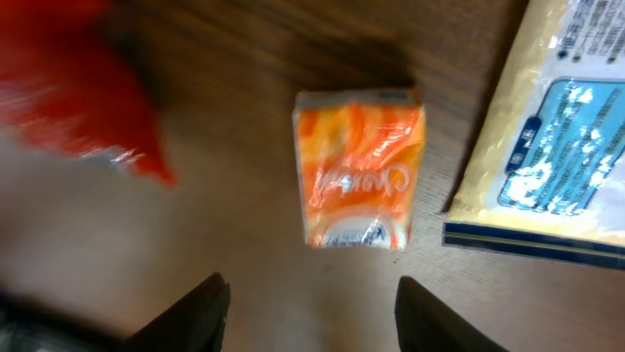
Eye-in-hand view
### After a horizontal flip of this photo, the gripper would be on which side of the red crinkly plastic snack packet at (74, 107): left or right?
left

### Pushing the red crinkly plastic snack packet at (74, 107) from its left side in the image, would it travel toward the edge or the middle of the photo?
the middle

